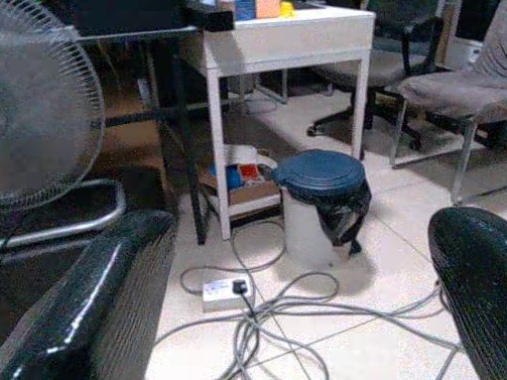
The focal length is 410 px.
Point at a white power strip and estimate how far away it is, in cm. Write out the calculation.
Position in the image: (220, 298)
Opposite edges: (226, 279), (229, 309)
Apparent size = √((229 - 226)² + (309 - 279)²) = 30 px
Physical size ≈ 8.5 cm
Depth = focal length × physical size / apparent size = 410 × 8.5 / 30 = 116.2 cm
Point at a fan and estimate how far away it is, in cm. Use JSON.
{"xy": [24, 107], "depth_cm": 82.7}
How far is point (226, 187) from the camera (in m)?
1.33
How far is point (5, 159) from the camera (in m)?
0.86
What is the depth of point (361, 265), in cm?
128.5
